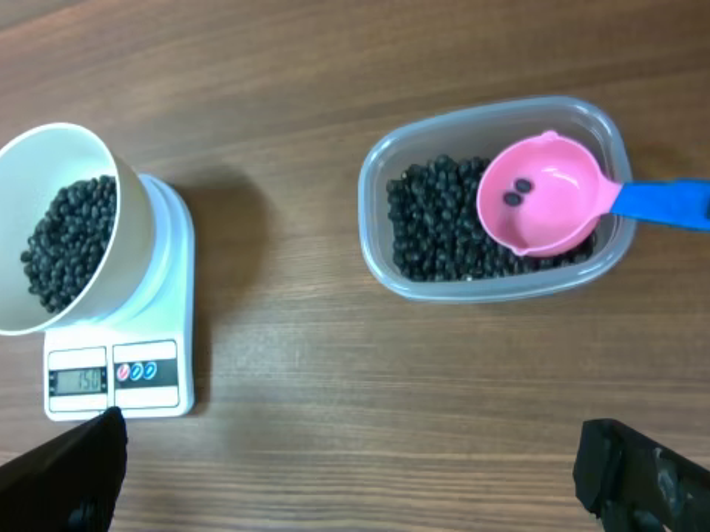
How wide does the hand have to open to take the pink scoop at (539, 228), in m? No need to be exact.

0.07

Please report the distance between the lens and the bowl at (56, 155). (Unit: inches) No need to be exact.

16

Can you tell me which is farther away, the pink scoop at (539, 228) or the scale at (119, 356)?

scale

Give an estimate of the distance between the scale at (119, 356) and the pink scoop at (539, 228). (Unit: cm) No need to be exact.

35

